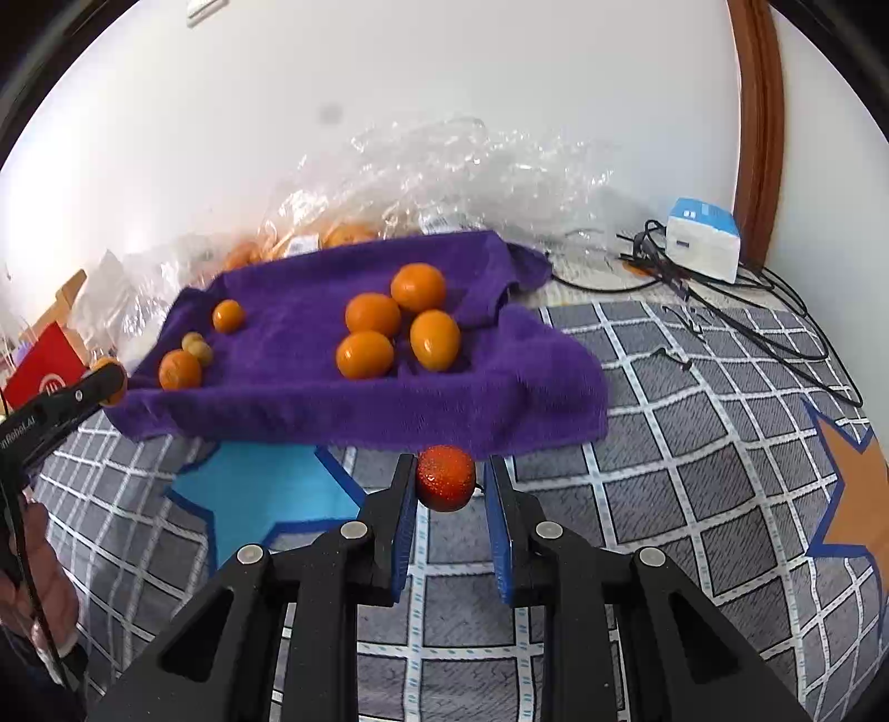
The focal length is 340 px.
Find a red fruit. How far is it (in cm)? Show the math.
Pixel: (446, 478)
Edge pixels: (446, 446), (446, 512)
Size in pixels = 512 - 446 = 66 px
Physical size ≈ 2.2 cm
Distance from the camera = focal length · physical size / size in pixels = 340 · 2.2 / 66 = 11.3 cm
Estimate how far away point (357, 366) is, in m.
0.20
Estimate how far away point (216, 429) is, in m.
0.19
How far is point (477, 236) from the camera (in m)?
0.30
